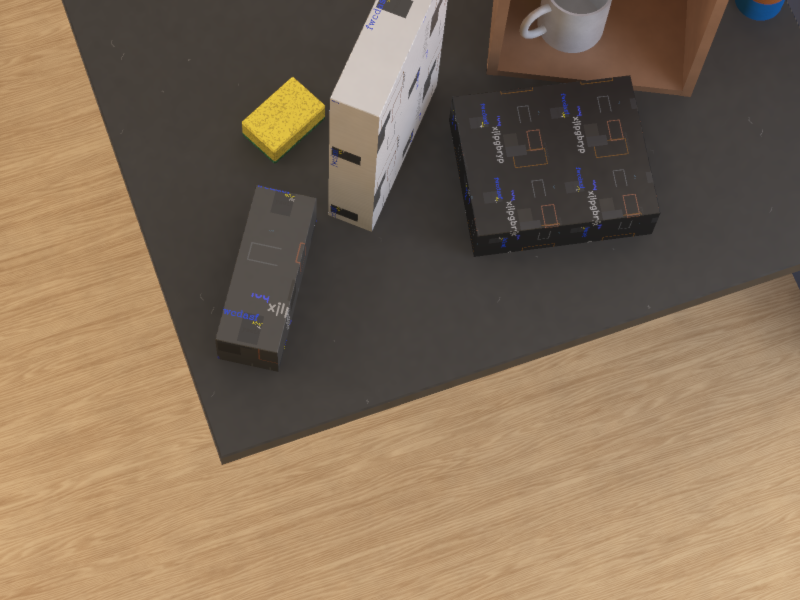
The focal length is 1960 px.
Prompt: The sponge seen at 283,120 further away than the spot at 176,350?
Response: No

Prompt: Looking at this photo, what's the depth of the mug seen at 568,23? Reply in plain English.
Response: The camera is 2.31 m from the mug seen at 568,23.

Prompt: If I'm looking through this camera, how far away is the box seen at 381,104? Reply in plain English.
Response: About 2.02 m.

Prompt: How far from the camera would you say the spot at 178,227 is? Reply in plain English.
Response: It's roughly 2.29 m from the lens.

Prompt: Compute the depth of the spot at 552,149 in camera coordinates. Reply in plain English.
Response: The camera is 2.27 m from the spot at 552,149.

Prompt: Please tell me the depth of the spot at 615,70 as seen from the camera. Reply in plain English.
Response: It's about 2.37 m away.

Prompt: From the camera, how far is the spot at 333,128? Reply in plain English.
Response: 2.08 m from the camera.

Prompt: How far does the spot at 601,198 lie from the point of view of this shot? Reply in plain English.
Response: 2.25 m, roughly.

